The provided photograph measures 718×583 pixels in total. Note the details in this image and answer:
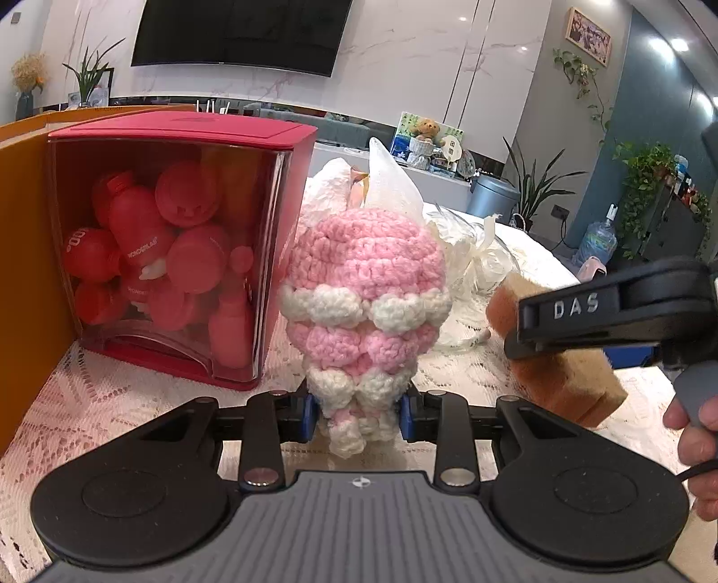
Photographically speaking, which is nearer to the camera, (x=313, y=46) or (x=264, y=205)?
(x=264, y=205)

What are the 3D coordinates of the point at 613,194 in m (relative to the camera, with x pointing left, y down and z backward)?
(-1.972, -0.829, -1.982)

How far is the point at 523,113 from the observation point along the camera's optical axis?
1.678 metres

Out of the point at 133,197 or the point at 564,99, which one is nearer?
the point at 133,197

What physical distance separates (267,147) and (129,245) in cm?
7.1

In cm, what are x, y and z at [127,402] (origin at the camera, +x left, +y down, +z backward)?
(11.3, 4.9, -12.9)

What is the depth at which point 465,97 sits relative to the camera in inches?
63.37

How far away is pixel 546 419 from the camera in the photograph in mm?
79

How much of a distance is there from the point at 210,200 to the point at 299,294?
4.8 cm

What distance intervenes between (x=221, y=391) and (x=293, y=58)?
1751 mm

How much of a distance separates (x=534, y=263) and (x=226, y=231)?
465mm

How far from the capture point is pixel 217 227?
113mm

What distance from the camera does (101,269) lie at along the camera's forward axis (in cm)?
11.6

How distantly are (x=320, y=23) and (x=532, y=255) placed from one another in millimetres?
1577

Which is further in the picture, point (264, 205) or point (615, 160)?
point (615, 160)

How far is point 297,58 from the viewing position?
4.406 feet

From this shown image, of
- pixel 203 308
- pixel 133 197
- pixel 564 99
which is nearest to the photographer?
pixel 133 197

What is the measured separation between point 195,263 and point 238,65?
179.3cm

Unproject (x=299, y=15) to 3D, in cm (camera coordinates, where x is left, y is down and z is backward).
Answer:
(30.7, -142.1, -119.9)

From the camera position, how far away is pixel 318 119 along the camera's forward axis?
1645mm

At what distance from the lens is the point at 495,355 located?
0.235 m

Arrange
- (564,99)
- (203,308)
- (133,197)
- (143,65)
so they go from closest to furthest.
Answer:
(133,197), (203,308), (143,65), (564,99)

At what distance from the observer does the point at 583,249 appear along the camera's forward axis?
83.16 inches
